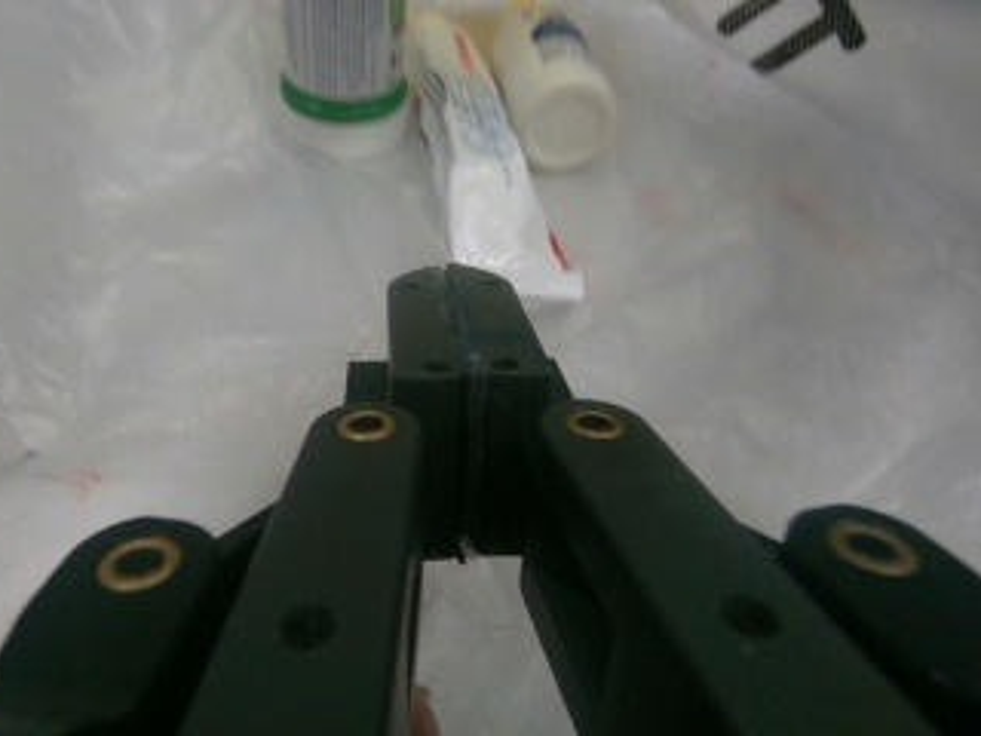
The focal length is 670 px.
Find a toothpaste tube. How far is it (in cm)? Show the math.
Location: (492, 185)
Edges: (437, 184), (518, 148)
Size in pixels = sqrt((518 - 437)^2 + (184 - 148)^2) = 89 px
Physical size ≈ 2.5 cm
Depth = focal length * physical size / size in pixels = 670 * 2.5 / 89 = 18.8 cm
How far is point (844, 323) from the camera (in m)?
0.173
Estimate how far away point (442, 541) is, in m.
0.096
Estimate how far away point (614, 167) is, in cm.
20.8
